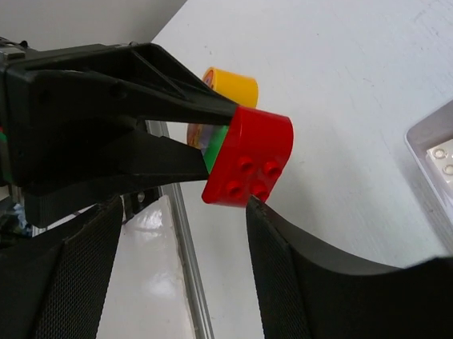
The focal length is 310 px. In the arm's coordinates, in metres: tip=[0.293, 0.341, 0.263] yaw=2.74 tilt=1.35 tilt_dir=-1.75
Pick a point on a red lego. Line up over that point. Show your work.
Red lego: pixel (254, 153)
Where the gripper would land: (357, 248)
Error right in the image ≈ 0.024 m (as if seen from straight overhead; perspective puts the point's pixel left of the landing spot)
Error up in the image ≈ 0.026 m
Image right, in the arm's axes = (cos(yaw), sin(yaw)) = (cos(2.74), sin(2.74)) = (-0.920, 0.391)
Image up, in the arm's axes = (-sin(yaw), cos(yaw)) = (-0.391, -0.920)
Move = error right * image right + error up * image up = 0.024 * (-0.920, 0.391) + 0.026 * (-0.391, -0.920) = (-0.032, -0.015) m
Goal = tip + move = (0.293, 0.341) + (-0.032, -0.015) = (0.261, 0.326) m
Length of the move = sqrt((-0.032)^2 + (-0.015)^2) = 0.035 m
Lined up before the move (within 0.02 m)? 0.035 >= 0.02, so no
